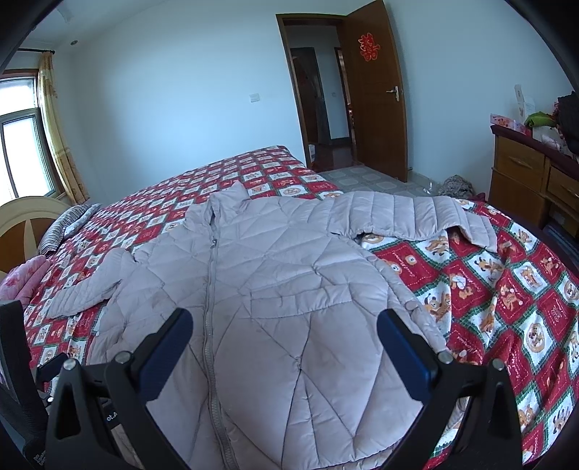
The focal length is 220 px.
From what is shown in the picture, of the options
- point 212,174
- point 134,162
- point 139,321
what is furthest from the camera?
point 134,162

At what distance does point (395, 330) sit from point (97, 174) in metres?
2.79

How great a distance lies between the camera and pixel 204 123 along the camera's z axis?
1.87m

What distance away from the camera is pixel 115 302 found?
322 millimetres

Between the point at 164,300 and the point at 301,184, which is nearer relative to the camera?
the point at 164,300

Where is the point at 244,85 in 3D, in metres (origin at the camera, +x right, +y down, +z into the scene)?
(-0.384, -1.611, 1.759)

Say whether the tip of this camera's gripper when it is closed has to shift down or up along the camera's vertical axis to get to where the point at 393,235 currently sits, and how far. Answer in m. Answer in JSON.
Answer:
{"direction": "up", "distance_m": 0.056}

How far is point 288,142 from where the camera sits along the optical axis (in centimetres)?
220.2

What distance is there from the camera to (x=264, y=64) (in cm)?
167.5

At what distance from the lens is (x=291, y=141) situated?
220.3 centimetres

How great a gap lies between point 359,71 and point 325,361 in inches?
107.27

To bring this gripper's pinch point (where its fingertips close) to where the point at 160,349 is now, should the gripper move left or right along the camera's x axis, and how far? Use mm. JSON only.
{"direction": "left", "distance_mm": 52}

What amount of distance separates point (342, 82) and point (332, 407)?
14.951 ft

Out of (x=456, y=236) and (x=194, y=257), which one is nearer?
(x=456, y=236)

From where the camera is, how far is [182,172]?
80.34 inches

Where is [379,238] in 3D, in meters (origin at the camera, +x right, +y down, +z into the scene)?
(0.155, -0.015, 0.339)

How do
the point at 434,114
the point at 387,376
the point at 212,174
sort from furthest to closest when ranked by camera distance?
the point at 434,114
the point at 212,174
the point at 387,376

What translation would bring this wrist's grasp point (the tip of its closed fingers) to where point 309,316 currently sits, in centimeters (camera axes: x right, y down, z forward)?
(2.7, 3.7, 10.0)

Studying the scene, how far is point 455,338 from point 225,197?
0.53 metres

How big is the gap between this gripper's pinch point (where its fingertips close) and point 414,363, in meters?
0.08

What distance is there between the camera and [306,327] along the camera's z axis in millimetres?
221

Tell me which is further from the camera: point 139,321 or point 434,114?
point 434,114

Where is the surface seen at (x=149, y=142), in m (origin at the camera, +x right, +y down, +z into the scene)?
(-1.357, -1.066, 1.786)

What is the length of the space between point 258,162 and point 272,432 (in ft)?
3.42

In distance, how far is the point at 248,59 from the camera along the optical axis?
1.61 meters

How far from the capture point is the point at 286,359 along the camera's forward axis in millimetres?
199

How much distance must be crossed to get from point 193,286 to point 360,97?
268.9 cm
